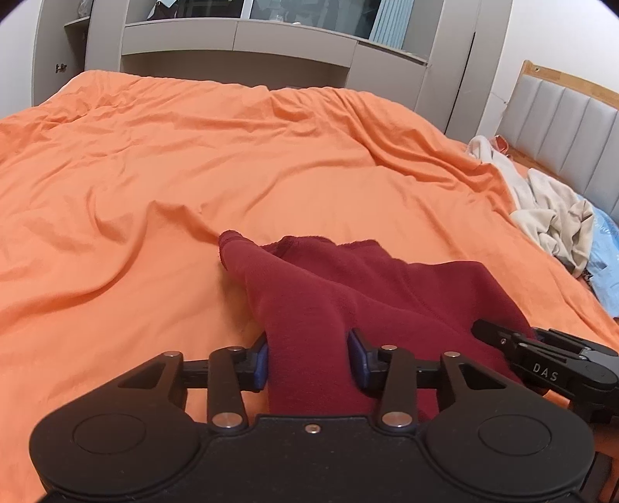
1. Not the pixel distance, the real one: how far is pixel x=389, y=37 from pixel x=478, y=178? Measure in cm.
165.1 cm
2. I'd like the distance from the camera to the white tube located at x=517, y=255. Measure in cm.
Not visible
3. At which pixel can you see an orange bedsheet, and how far away, in cm?
x=194, y=174, 42.7 cm
4. In this picture, how far from the camera is pixel x=526, y=240? Measure in cm.
48.9 cm
